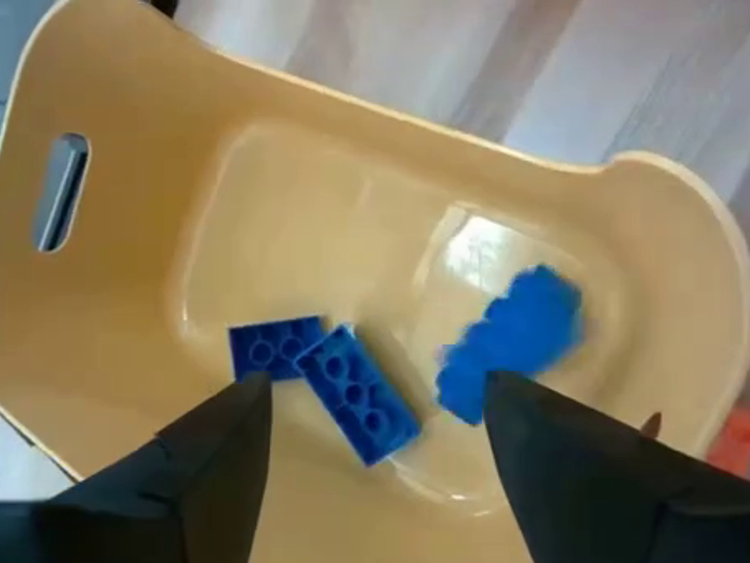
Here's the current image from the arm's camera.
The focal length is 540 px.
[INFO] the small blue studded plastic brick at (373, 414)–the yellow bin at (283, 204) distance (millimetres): 127
